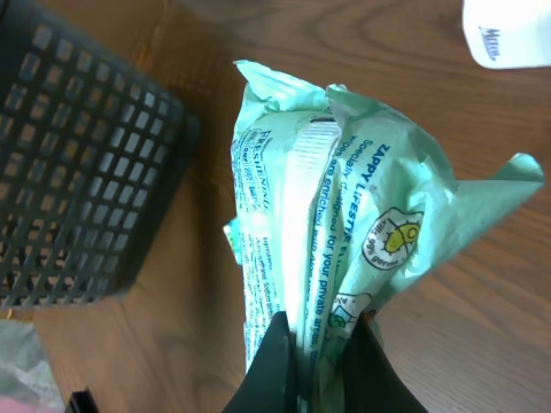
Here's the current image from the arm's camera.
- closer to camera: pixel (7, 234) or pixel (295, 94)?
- Pixel (295, 94)
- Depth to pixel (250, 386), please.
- 2.4 inches
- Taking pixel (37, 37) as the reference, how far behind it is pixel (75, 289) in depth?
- 5.3 inches
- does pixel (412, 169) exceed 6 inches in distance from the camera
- Nope
